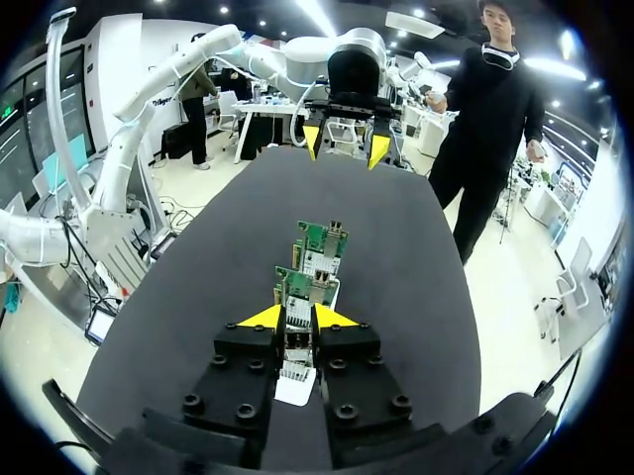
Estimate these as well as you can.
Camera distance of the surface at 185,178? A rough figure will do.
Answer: 221 cm.
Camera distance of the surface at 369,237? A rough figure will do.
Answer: 46 cm.
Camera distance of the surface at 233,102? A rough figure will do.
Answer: 267 cm.
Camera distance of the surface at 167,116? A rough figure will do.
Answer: 281 cm.
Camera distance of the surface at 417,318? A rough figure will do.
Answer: 31 cm.
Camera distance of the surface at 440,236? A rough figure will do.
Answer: 47 cm.
